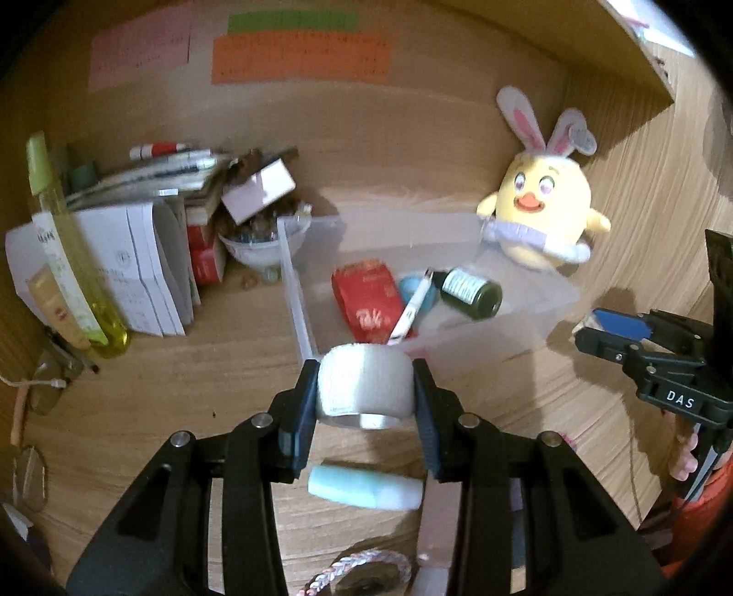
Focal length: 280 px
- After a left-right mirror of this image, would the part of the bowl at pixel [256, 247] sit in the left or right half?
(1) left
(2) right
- (2)
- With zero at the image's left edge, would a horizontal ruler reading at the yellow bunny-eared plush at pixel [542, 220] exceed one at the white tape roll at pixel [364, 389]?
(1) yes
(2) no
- (1)
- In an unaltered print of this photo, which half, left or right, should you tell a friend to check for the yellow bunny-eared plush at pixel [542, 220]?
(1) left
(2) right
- (2)
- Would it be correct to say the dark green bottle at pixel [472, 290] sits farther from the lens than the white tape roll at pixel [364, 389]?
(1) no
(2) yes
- (2)
